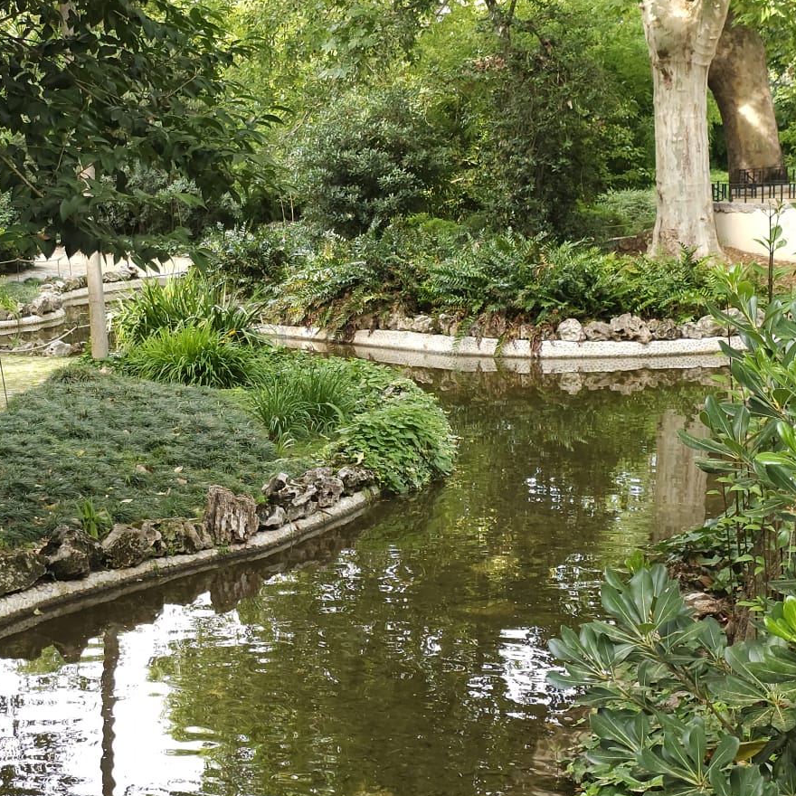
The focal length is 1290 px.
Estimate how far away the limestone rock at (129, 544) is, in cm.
818.0
